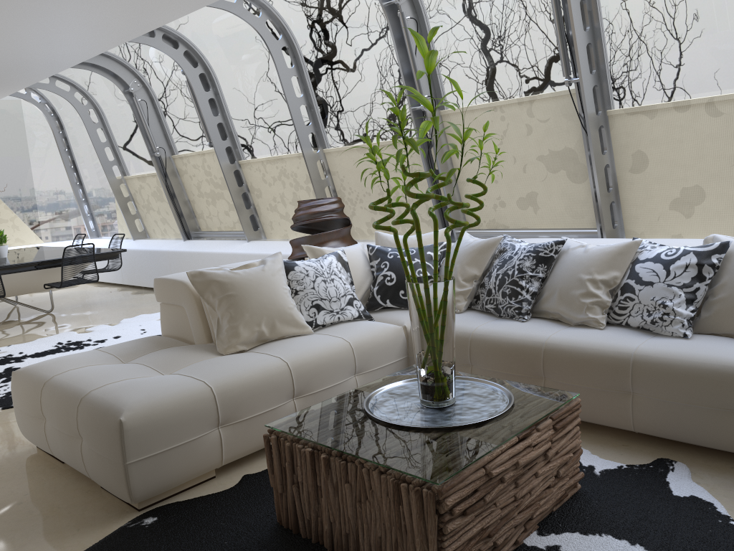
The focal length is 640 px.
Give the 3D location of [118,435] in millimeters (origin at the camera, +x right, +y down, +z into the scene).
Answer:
(-1036, 668, 2651)

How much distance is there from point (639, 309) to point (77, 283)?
6.36m

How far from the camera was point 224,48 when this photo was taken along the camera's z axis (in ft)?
23.2

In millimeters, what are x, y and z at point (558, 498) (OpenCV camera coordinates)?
(748, 871, 2488)

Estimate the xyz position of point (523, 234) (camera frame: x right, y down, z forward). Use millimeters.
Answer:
(1352, -350, 5489)

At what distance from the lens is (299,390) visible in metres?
3.32

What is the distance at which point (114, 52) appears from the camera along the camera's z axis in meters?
7.99

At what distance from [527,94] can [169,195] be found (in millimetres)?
5581

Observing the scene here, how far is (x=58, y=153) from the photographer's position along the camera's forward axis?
1090 cm

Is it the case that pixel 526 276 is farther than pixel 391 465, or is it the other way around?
pixel 526 276

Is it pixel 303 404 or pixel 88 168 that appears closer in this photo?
pixel 303 404

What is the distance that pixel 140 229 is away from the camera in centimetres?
1040

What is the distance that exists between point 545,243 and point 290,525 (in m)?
2.20

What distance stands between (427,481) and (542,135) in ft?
12.3

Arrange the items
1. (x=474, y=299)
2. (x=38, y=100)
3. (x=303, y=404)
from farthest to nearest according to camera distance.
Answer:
1. (x=38, y=100)
2. (x=474, y=299)
3. (x=303, y=404)

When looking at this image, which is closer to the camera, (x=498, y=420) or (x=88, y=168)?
(x=498, y=420)

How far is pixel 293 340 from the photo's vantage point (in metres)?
3.64

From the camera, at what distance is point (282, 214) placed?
7744mm

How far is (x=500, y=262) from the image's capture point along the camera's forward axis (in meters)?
3.91

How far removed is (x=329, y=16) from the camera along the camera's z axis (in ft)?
19.5

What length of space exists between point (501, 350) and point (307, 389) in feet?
3.53

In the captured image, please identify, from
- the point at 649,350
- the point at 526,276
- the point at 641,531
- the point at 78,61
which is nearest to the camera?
the point at 641,531

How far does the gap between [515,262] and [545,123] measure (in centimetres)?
172
